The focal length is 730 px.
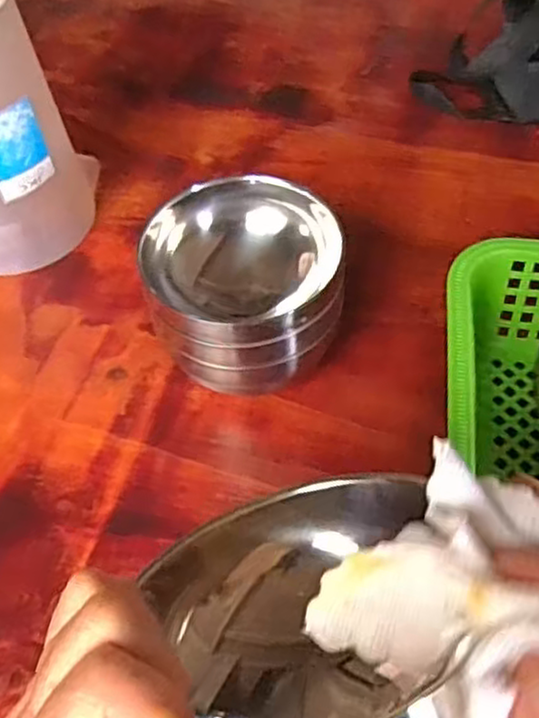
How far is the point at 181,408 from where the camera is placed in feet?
1.64

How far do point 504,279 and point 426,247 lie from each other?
0.356ft

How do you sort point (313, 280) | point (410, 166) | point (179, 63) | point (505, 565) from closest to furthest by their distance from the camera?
point (505, 565) → point (313, 280) → point (410, 166) → point (179, 63)

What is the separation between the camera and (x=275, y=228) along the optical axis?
1.522 ft

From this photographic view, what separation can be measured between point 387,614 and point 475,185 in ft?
1.57

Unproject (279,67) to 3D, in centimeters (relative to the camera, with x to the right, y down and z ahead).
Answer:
(1.0, -30.9, 74.5)

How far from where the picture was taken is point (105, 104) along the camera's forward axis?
0.72 meters

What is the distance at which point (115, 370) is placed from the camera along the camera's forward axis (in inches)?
20.71

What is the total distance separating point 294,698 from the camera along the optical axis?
0.720ft

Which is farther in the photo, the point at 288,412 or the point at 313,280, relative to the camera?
the point at 288,412

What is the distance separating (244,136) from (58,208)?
0.663 ft

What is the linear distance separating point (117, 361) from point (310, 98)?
35.0cm

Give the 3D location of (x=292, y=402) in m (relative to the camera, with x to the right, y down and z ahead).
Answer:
(0.016, 0.029, 0.500)

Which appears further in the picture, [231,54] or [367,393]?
[231,54]

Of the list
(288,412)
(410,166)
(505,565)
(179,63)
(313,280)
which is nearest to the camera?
(505,565)

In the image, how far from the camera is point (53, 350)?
537mm

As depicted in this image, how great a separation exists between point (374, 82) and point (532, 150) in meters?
0.18

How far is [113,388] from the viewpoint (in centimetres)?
51.8

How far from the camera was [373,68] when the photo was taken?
0.73 meters

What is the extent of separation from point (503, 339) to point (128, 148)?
0.39 metres

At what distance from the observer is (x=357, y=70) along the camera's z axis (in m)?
0.73

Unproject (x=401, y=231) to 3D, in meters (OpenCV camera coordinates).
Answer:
(0.107, -0.103, 0.581)

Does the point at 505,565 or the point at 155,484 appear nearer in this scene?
the point at 505,565
